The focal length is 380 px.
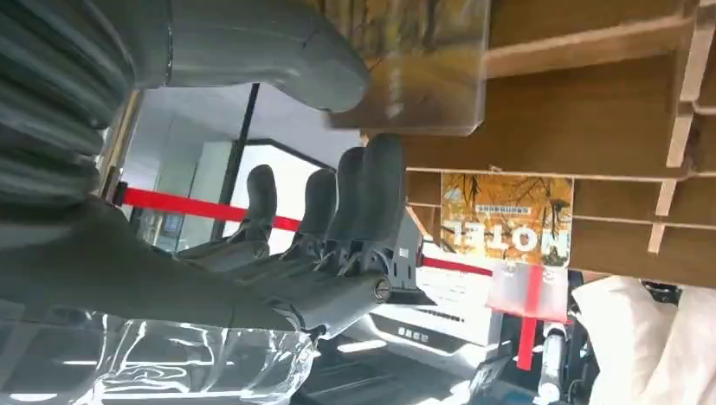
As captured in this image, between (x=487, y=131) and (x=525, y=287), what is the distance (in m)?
0.309

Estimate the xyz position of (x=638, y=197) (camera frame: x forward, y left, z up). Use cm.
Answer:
(13.6, -10.2, 0.2)

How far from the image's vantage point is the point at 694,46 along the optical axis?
85mm

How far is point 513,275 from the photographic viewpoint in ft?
1.344

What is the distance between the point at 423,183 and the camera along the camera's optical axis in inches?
7.15

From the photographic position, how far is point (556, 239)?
0.489ft

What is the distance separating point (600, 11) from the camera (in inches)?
3.55

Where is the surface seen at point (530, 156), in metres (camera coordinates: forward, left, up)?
(0.134, -0.062, 0.017)

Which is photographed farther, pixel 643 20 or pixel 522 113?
pixel 522 113

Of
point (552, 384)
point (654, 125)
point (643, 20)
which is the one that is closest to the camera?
point (643, 20)

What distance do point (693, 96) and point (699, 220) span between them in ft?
0.180

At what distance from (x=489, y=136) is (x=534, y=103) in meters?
0.019

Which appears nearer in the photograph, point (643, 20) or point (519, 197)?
point (643, 20)

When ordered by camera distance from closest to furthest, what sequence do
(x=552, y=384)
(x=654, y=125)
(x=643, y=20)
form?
(x=643, y=20)
(x=654, y=125)
(x=552, y=384)

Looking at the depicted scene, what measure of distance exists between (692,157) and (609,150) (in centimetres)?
2.1

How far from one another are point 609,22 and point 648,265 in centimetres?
10.8

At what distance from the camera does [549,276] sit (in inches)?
15.34

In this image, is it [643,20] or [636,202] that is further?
[636,202]

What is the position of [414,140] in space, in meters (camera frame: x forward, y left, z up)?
(0.160, -0.024, 0.026)

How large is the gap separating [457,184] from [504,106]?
0.132 feet

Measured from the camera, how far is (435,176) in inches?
7.08

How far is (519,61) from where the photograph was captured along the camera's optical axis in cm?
13.0

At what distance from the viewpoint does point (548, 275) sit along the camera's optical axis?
0.390 m
